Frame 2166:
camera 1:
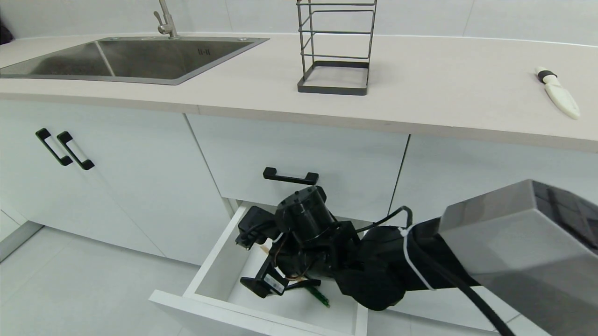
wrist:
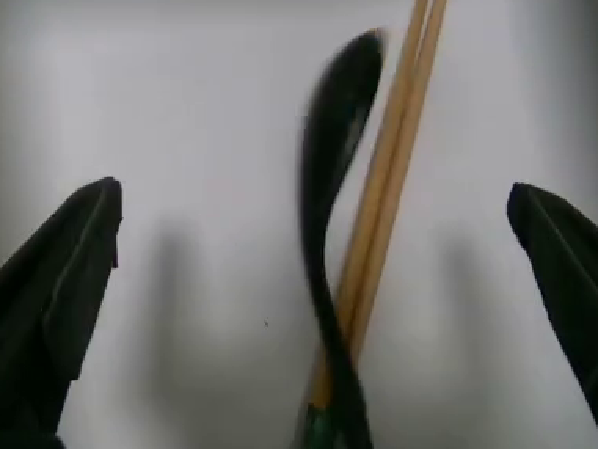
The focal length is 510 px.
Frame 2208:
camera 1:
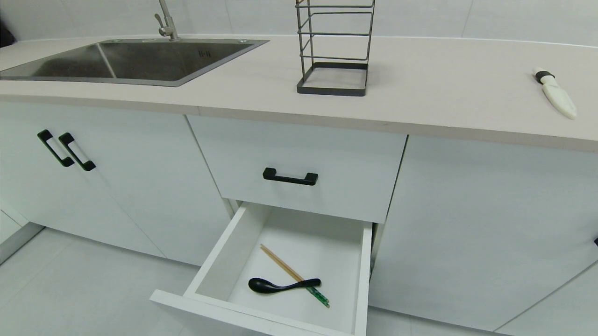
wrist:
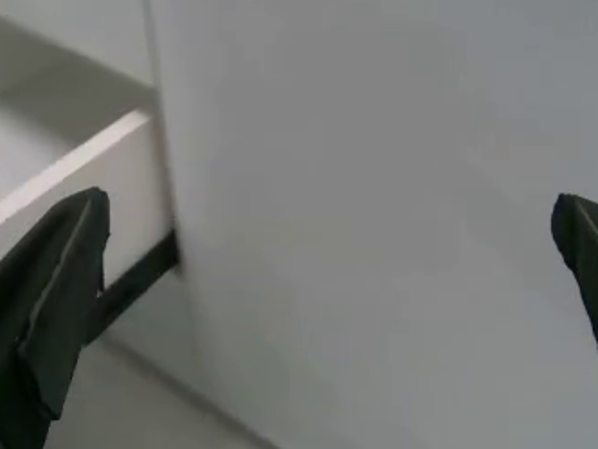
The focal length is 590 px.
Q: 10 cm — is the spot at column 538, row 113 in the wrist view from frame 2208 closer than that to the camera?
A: No
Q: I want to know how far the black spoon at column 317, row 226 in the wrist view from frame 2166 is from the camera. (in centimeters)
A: Looks like 18.4 cm.
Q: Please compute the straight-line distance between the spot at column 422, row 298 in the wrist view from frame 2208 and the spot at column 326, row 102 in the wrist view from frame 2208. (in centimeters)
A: Roughly 14.2 cm in a straight line.
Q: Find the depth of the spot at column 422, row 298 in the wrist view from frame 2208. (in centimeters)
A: It's about 37.8 cm away.
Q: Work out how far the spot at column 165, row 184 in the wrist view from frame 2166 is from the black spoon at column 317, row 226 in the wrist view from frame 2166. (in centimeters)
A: About 5.6 cm apart.
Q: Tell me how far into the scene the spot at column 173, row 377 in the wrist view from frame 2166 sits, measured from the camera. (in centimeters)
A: Depth: 17.8 cm.
